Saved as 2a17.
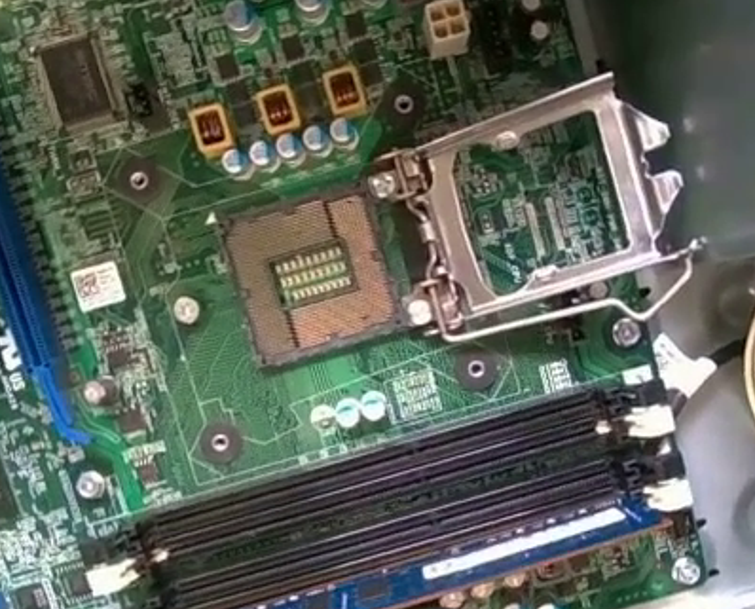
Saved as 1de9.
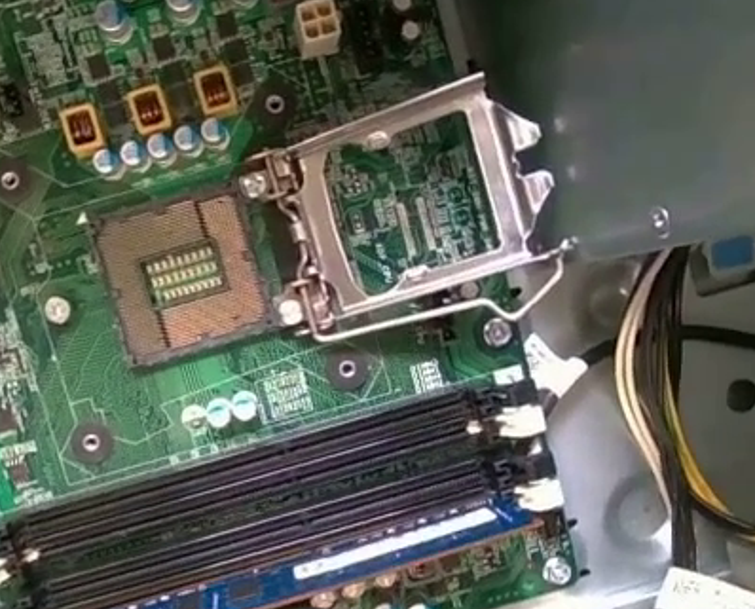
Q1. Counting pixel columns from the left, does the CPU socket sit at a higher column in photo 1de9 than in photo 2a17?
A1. no

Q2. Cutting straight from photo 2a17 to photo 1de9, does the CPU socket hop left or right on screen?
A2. left

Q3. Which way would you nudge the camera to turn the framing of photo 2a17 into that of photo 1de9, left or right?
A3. right

